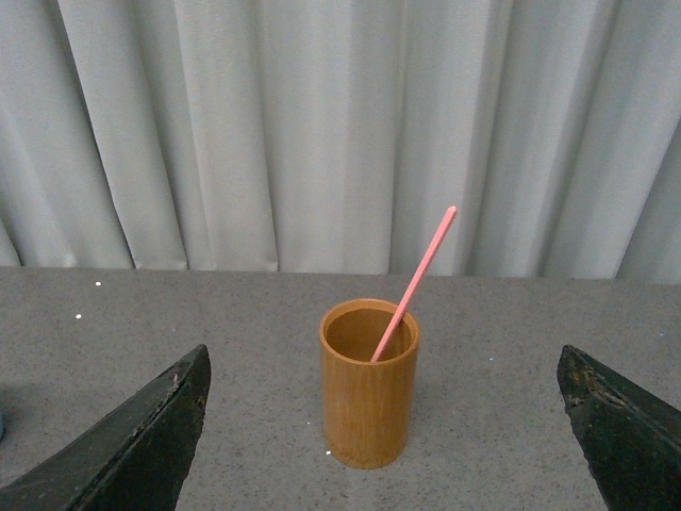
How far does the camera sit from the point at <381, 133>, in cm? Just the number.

54.6

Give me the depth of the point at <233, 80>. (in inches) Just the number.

19.9

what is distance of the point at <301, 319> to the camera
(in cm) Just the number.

55.1

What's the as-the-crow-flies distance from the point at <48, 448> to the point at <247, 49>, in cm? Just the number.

46.9

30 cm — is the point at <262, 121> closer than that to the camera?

No

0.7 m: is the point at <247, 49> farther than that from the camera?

No

